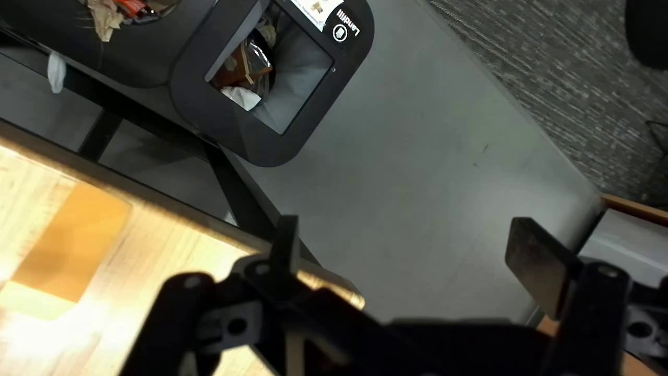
Of the two, the trash bin seen at (x=271, y=148) and the surface at (x=499, y=109), the one nearest the camera is the trash bin seen at (x=271, y=148).
From the camera's viewpoint, the closer of the surface at (x=587, y=218) and the surface at (x=132, y=308) is the surface at (x=132, y=308).
The camera is separated from the surface at (x=168, y=254) by 11.5 in.
The image puts the surface at (x=61, y=284) at a depth of 9.0 in.
The segment joining the trash bin seen at (x=271, y=148) and the surface at (x=499, y=109) has a length of 47.9 in.
